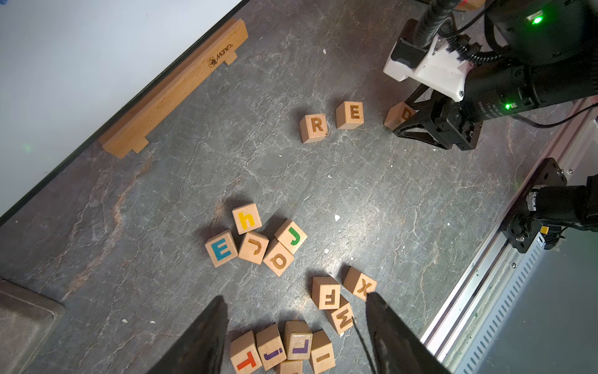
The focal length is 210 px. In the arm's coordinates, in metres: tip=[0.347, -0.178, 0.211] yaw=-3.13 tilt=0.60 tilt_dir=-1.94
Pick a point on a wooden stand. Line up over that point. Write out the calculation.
Wooden stand: at (123, 138)
Where the gripper would land: (263, 240)
Gap right in the image ≈ -0.137 m
Gap up in the image ≈ 0.103 m
Image right, in the arm's axes = (cos(yaw), sin(yaw)) = (cos(-3.13), sin(-3.13)) = (-1.000, -0.012)
Image up, in the arm's axes = (-sin(yaw), cos(yaw)) = (0.012, -1.000)
Move = gap right * image right + gap up * image up = -0.137 * (-1.000, -0.012) + 0.103 * (0.012, -1.000) = (0.138, -0.101) m
Goal = tip + move = (0.347, -0.178) + (0.138, -0.101) = (0.485, -0.279) m
Distance to move = sqrt(0.138^2 + (-0.101)^2) = 0.171 m
Lined up before the move (within 0.02 m)? 0.171 >= 0.02, so no
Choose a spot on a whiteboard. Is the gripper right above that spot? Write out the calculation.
Whiteboard: at (84, 52)
Where the gripper would land: (263, 240)
Gap right in the image ≈ -0.146 m
Gap up in the image ≈ 0.155 m
Image right, in the arm's axes = (cos(yaw), sin(yaw)) = (cos(-3.13), sin(-3.13)) = (-1.000, -0.012)
Image up, in the arm's axes = (-sin(yaw), cos(yaw)) = (0.012, -1.000)
Move = gap right * image right + gap up * image up = -0.146 * (-1.000, -0.012) + 0.155 * (0.012, -1.000) = (0.148, -0.153) m
Goal = tip + move = (0.347, -0.178) + (0.148, -0.153) = (0.495, -0.331) m
Distance to move = sqrt(0.148^2 + (-0.153)^2) = 0.213 m
Lined up (within 0.02 m)? 0.213 >= 0.02, so no
